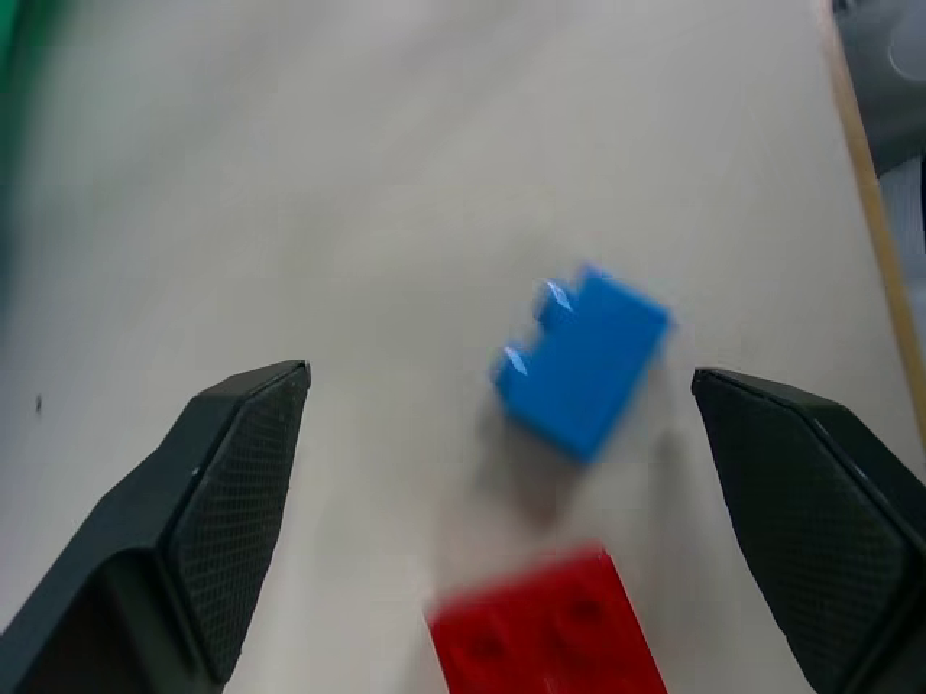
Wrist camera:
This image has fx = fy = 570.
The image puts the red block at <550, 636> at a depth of 3in.
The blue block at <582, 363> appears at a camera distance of 4in.
